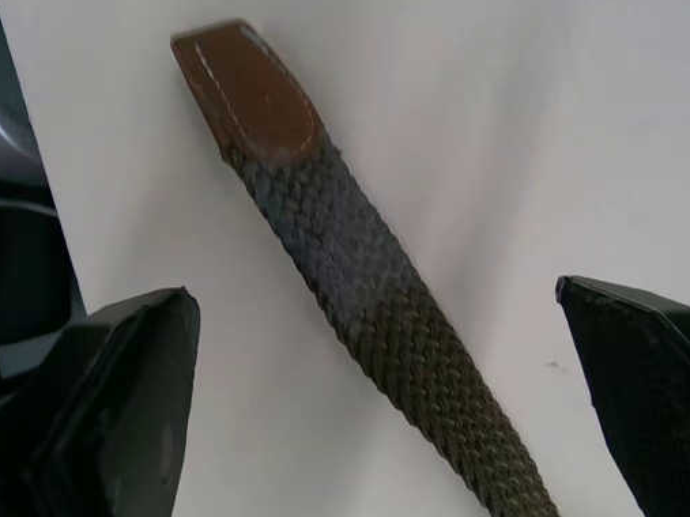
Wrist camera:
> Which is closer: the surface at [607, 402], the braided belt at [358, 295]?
The nearer one is the surface at [607, 402].
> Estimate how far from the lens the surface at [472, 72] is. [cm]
Depth: 14.8 centimeters.
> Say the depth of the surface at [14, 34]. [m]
0.149 meters from the camera.
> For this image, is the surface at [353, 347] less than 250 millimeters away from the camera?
Yes.
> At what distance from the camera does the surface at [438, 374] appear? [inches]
Depth: 5.4 inches.
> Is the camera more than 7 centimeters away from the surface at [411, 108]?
Yes.
